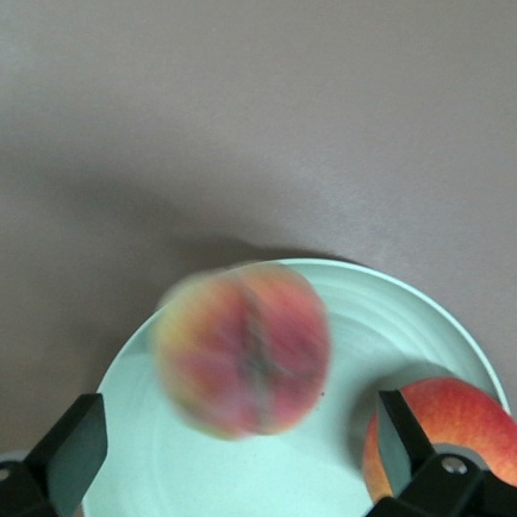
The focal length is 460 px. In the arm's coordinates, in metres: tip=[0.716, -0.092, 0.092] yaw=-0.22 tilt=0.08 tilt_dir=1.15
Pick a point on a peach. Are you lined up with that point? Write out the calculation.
Peach: at (241, 338)
Going straight down, the gripper lands at: (244, 369)
Offset right in the picture ~ -0.002 m
Offset up in the picture ~ 0.013 m
Picture right, in the arm's axes = (cos(yaw), sin(yaw)) = (cos(-0.22), sin(-0.22)) = (0.976, -0.218)
Picture up, in the arm's axes = (-sin(yaw), cos(yaw)) = (0.218, 0.976)
Move = offset right * picture right + offset up * picture up = -0.002 * (0.976, -0.218) + 0.013 * (0.218, 0.976) = (0.001, 0.013) m
Goal = tip + move = (0.716, -0.092) + (0.001, 0.013) = (0.717, -0.079) m
Length of the move = sqrt(0.001**2 + 0.013**2) = 0.013 m
Lined up (within 0.02 m)? 0.013 < 0.02, so yes
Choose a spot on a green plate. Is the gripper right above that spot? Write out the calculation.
Green plate: at (394, 338)
Going straight down, the gripper lands at: (244, 369)
Offset right in the picture ~ 0.081 m
Offset up in the picture ~ -0.003 m
Picture right, in the arm's axes = (cos(yaw), sin(yaw)) = (cos(-0.22), sin(-0.22)) = (0.976, -0.218)
Picture up, in the arm's axes = (-sin(yaw), cos(yaw)) = (0.218, 0.976)
Move = offset right * picture right + offset up * picture up = 0.081 * (0.976, -0.218) + (-0.003) * (0.218, 0.976) = (0.078, -0.021) m
Goal = tip + move = (0.716, -0.092) + (0.078, -0.021) = (0.794, -0.113) m
Length of the move = sqrt(0.078**2 + (-0.021)**2) = 0.081 m
Lined up (within 0.02 m)? 0.081 >= 0.02, so no
